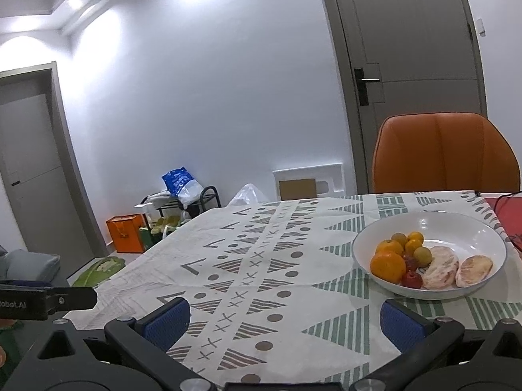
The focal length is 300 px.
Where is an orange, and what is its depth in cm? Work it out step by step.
Position in the image: (386, 265)
Edge pixels: (381, 279), (395, 252)
Apparent span = sqrt((395 - 381)**2 + (279 - 252)**2) = 30 px
True span ~ 3.6 cm
Depth = focal length * true span / apparent span = 300 * 3.6 / 30 = 36.0 cm
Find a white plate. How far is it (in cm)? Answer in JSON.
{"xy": [469, 236], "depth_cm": 36.6}
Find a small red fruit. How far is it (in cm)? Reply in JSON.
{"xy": [411, 279], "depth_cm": 31.4}
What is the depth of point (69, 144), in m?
2.169
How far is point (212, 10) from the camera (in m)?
1.593
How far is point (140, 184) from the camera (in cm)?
236.3
